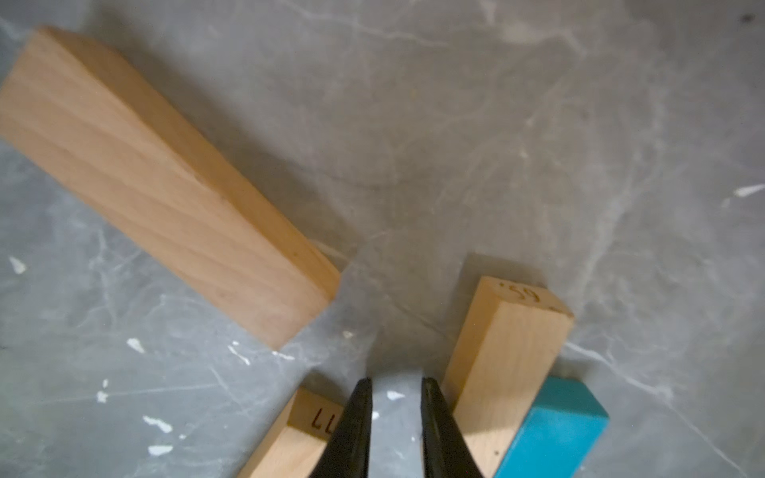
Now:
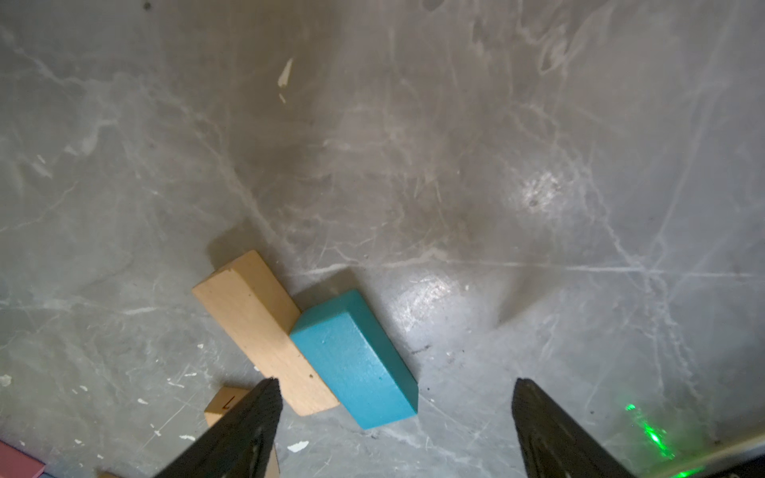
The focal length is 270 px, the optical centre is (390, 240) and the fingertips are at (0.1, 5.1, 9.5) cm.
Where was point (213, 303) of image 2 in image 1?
[505, 329]
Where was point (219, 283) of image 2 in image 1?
[541, 319]
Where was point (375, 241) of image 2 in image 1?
[643, 356]
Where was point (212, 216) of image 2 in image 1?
[549, 229]
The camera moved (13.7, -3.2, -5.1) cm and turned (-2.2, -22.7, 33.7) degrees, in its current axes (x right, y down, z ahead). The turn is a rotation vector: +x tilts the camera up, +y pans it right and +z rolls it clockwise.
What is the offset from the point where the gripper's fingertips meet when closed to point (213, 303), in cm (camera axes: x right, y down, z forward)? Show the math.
Match in image 1: (505, 329)
Lens distortion: small
With the camera's turn undone = (505, 329) rotated by (2.2, 22.7, -33.7) degrees = (703, 204)
Parallax in x = 703 − 213 = 490 px
Pixels from centre = 703 − 390 = 313 px
Depth = (focal length × move right − pixels from centre × move ahead) ÷ parallax = (270 × 13.7 − 313 × (-5.1)) ÷ 490 = (3699 − (-1596.3)) ÷ 490 = 5295.3 ÷ 490 = 10.8 cm
Right of the camera = (x − centre x) × depth ÷ focal length = (213 − 390) × 10.8 ÷ 270 = -7.1 cm
Down from the camera = (y − centre y) × depth ÷ focal length = (303 − 240) × 10.8 ÷ 270 = 2.5 cm
Offset = (right, down, depth) − fingertips = (-7.1, 2.5, 10.8) − (0.1, 5.1, 9.5) = (-7.2, -2.6, 1.3) cm
Is that point where the fingertips would close? no
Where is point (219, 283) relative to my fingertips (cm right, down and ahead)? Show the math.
Match in image 1: (541, 319)
Lens distortion: small
With the camera's turn undone = (541, 319) rotated by (2.2, 22.7, -33.7) degrees = (756, 162)
Parallax in x = 756 − 219 = 537 px
Pixels from centre = 756 − 390 = 366 px
Depth = (focal length × move right − pixels from centre × move ahead) ÷ parallax = (270 × 13.7 − 366 × (-5.1)) ÷ 537 = (3699 − (-1866.6)) ÷ 537 = 5565.6 ÷ 537 = 10.4 cm
Right of the camera ≈ -6.6 cm
Down from the camera ≈ 1.5 cm
Offset = (right, down, depth) − fingertips = (-6.6, 1.5, 10.4) − (0.1, 5.1, 9.5) = (-6.7, -3.6, 0.9) cm
Is that point where the fingertips would close? no
